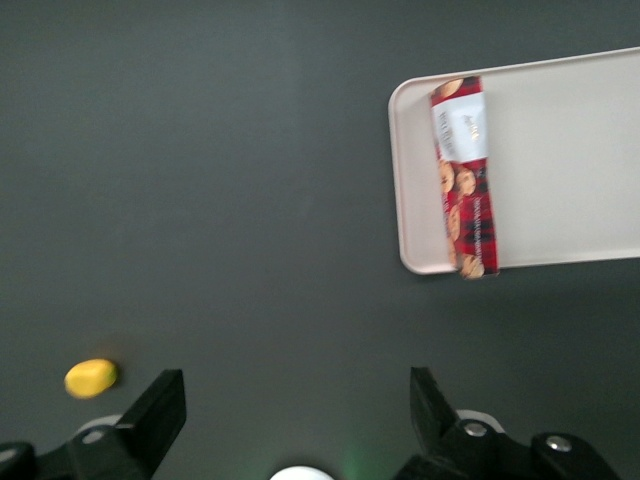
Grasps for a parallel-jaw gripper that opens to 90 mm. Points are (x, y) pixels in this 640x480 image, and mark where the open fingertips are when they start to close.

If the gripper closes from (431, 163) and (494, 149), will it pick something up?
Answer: Yes

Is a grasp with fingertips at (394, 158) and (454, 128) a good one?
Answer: No

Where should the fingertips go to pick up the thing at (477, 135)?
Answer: [[438, 185], [490, 176]]

